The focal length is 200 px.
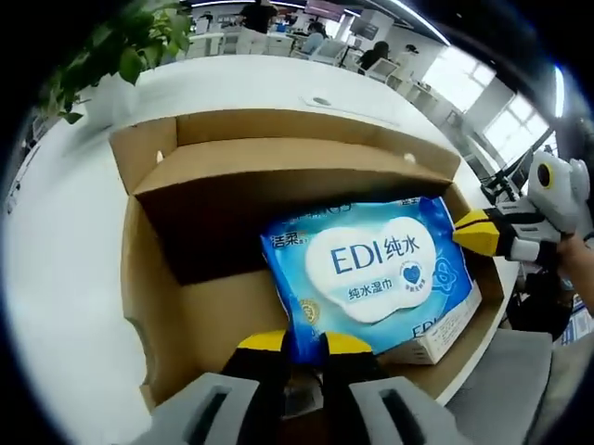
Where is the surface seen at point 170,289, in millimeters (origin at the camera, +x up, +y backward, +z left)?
(-33, -105, 92)

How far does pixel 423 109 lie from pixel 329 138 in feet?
15.28

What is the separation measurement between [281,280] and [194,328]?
0.276 ft

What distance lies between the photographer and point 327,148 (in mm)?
179

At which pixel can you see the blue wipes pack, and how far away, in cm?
(371,274), 12.5 cm

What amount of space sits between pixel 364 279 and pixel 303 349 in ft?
0.19

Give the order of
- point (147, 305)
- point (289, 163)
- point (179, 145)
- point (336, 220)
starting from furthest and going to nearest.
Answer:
point (179, 145) → point (336, 220) → point (289, 163) → point (147, 305)

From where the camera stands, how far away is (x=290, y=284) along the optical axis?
0.12m

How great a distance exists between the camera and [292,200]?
125 mm

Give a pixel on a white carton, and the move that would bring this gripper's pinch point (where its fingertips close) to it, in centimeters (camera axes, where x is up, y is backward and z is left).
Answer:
(435,330), offset (-1.6, 1.3, -9.9)

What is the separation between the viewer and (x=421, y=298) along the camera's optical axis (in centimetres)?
12.1

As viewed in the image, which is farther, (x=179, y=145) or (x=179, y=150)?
(x=179, y=145)

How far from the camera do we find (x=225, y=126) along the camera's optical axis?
0.612 ft

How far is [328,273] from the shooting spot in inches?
4.83

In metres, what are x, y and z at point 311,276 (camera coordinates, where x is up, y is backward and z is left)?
(-0.023, -0.123, -0.003)

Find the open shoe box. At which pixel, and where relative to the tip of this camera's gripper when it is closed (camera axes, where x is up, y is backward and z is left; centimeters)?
[158,278], offset (2.9, 3.6, 8.3)

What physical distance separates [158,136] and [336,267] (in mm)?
179

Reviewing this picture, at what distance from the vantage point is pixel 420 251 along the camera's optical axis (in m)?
0.14

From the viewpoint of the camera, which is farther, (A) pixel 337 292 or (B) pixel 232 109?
(B) pixel 232 109

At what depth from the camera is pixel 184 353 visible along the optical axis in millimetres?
91
